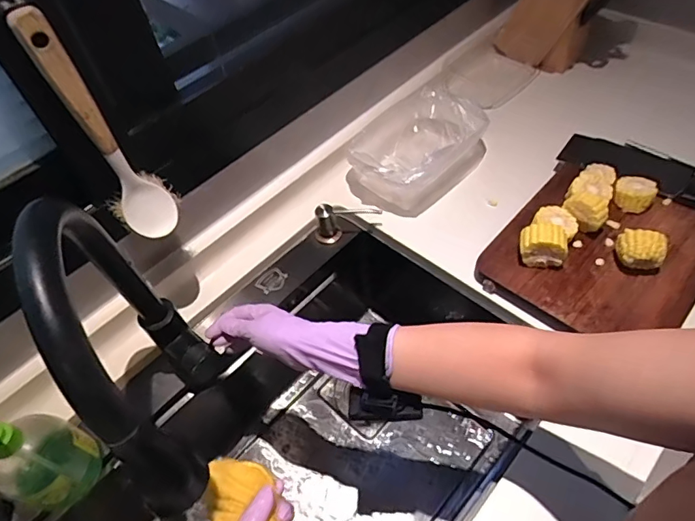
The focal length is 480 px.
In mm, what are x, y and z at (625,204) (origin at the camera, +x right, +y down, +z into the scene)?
(395, -80, 687)

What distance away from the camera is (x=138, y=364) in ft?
2.105

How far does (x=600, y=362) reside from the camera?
1.084 feet

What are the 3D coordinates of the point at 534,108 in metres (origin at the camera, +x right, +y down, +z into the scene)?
(0.417, -0.340, 1.077)

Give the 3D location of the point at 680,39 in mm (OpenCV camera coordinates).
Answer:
(658, -437, 956)

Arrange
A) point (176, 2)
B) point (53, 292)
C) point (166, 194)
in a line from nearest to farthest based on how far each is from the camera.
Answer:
point (53, 292)
point (166, 194)
point (176, 2)

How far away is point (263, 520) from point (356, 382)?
0.147m

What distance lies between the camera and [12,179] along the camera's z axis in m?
0.525

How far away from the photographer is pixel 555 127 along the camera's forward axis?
113.3cm

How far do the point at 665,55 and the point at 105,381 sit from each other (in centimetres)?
114.3

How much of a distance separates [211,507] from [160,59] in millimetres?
484

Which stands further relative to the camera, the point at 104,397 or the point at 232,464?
the point at 232,464

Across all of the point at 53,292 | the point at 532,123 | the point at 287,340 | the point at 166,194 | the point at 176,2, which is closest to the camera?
the point at 53,292

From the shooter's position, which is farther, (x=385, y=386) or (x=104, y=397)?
(x=385, y=386)

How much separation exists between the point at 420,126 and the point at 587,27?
404 mm

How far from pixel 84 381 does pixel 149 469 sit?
93 mm

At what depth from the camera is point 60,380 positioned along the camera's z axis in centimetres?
30.1

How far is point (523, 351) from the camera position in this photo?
1.287 feet

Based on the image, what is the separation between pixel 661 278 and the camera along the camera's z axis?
0.627 m

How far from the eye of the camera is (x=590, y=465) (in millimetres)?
516

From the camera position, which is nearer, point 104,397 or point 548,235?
point 104,397

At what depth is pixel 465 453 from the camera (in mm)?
758

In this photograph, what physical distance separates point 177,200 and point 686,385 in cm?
53.0
